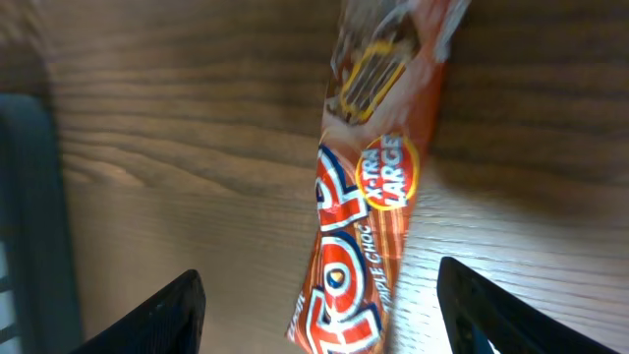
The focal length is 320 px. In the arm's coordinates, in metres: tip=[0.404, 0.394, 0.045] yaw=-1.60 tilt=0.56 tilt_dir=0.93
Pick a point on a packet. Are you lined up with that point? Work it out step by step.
Packet: at (389, 55)
Where the gripper would land: (348, 259)
Offset right in the image ~ 0.014 m
Offset up in the image ~ 0.073 m
Image right, in the arm's axes = (cos(yaw), sin(yaw)) = (cos(-1.60), sin(-1.60)) = (-0.029, -1.000)
Image up, in the arm's axes = (-sin(yaw), cos(yaw)) = (1.000, -0.029)
Move = offset right * image right + offset up * image up = 0.014 * (-0.029, -1.000) + 0.073 * (1.000, -0.029) = (0.073, -0.016) m
New position = tip + move = (0.404, 0.394) + (0.073, -0.016) = (0.477, 0.378) m
Distance to move = sqrt(0.073**2 + (-0.016)**2) = 0.075 m
Lined up (within 0.02 m)? 0.075 >= 0.02, so no
